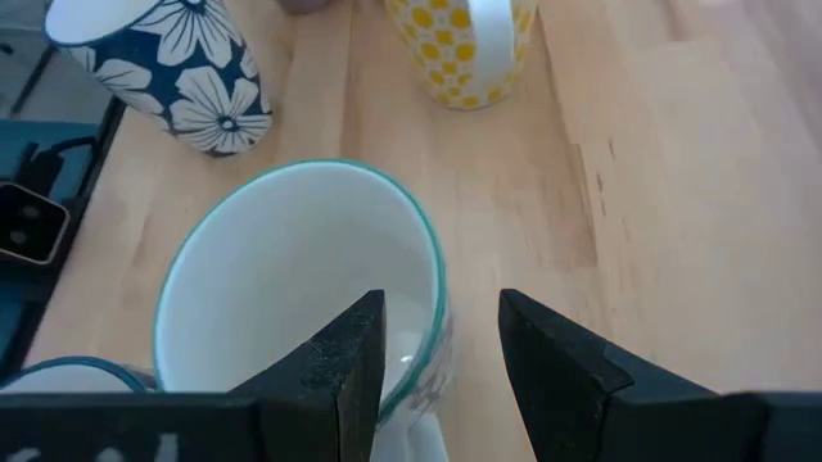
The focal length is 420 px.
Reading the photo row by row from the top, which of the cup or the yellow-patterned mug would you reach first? the yellow-patterned mug
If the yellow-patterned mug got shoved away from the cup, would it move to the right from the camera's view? yes
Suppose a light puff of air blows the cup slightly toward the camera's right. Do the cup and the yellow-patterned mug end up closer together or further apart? closer together
